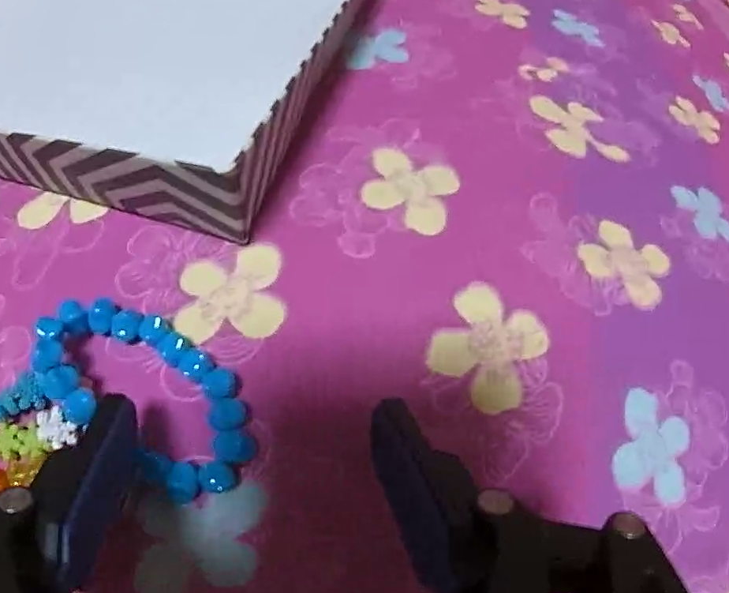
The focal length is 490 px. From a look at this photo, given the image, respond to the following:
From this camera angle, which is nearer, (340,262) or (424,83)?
(340,262)

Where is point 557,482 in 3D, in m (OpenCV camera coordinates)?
(0.061, 0.054, 0.130)

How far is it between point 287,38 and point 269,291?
0.471 ft

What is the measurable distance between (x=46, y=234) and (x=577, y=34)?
31.3 cm

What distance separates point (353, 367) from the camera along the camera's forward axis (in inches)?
5.57

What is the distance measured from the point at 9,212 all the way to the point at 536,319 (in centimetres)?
20.5

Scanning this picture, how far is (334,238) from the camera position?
16.2cm

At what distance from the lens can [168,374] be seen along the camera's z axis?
0.439 feet

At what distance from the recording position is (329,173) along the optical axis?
0.577 feet

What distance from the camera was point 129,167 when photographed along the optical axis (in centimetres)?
13.0

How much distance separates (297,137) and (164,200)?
65 millimetres

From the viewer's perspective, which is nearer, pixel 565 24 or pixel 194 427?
pixel 194 427

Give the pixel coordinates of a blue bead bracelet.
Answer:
(208, 364)

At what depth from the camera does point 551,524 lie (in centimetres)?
8.0

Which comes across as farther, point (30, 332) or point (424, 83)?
point (424, 83)

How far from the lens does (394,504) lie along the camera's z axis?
0.098m

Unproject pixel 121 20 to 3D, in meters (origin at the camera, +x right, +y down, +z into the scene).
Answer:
(-0.133, -0.164, 0.222)

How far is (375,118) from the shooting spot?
19.2cm
